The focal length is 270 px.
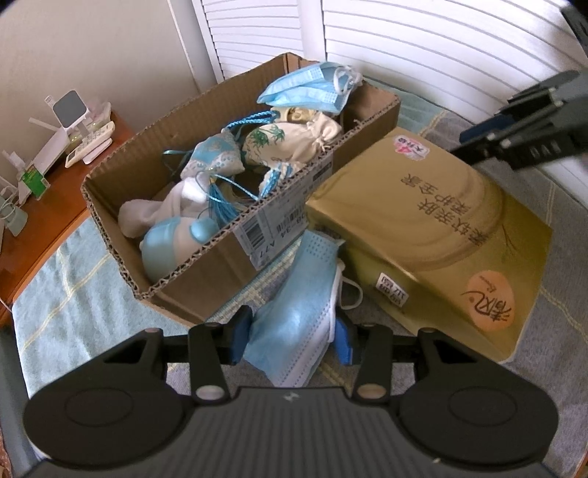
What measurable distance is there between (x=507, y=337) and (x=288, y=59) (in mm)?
285

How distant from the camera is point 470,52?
0.198 m

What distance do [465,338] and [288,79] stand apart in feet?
0.687

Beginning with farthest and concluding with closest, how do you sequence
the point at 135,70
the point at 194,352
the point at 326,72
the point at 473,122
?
the point at 135,70 → the point at 473,122 → the point at 326,72 → the point at 194,352

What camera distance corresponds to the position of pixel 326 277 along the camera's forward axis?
0.132 metres

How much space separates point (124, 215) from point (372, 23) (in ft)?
1.217

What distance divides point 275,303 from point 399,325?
0.079 meters

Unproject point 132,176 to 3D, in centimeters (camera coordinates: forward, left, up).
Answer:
(19.8, 13.5, 6.0)

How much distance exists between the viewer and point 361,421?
0.049 metres

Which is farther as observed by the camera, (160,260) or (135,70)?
(135,70)

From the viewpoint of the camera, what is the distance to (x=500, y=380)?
5.2 centimetres

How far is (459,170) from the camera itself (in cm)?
13.9

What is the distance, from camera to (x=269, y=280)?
7.31 inches

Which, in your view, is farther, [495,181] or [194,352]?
[495,181]

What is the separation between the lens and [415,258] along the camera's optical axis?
11.5cm

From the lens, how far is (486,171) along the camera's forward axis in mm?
201

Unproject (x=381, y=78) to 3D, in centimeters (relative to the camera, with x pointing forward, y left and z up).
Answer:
(32.5, -12.9, 24.4)
